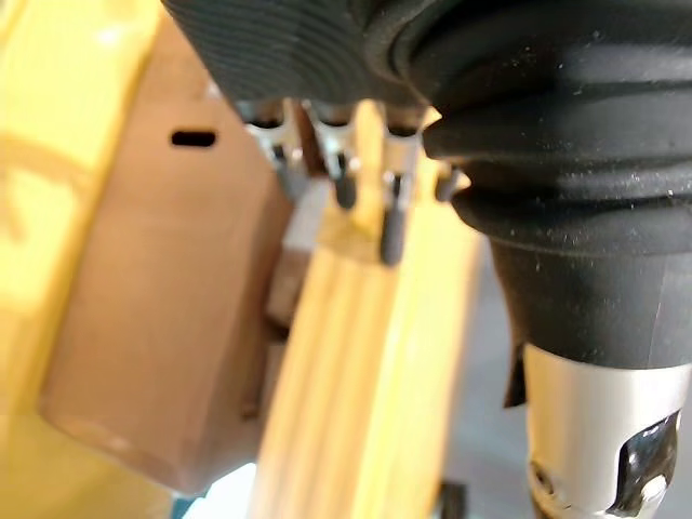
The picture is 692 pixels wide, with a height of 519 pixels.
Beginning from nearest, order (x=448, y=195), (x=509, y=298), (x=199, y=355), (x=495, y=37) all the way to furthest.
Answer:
(x=495, y=37), (x=509, y=298), (x=448, y=195), (x=199, y=355)

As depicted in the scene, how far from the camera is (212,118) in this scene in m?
0.408

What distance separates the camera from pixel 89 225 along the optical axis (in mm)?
441

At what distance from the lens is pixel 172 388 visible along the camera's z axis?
0.352 metres

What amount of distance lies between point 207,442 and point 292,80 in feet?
1.206

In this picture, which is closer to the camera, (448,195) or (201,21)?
(201,21)

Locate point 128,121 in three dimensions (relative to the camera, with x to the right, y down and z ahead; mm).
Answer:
(-319, -209, 457)

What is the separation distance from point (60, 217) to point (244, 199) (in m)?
0.251

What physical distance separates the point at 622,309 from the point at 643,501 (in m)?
0.039

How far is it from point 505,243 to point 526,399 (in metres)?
0.038

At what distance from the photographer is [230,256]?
0.362m

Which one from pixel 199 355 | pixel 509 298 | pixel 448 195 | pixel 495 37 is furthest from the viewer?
pixel 199 355

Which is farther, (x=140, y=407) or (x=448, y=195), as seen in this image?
(x=140, y=407)

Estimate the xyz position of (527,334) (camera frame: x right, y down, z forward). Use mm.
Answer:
(36, 14, 69)

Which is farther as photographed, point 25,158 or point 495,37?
point 25,158

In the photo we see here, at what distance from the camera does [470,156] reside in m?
0.062

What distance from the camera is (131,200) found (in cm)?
42.5

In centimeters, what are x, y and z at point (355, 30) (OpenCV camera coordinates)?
(0.0, -5.3, 7.3)

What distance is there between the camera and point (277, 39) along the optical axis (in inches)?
3.08

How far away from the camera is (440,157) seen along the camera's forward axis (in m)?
0.074

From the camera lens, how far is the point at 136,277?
397 millimetres

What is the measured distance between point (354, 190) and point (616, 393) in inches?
5.24
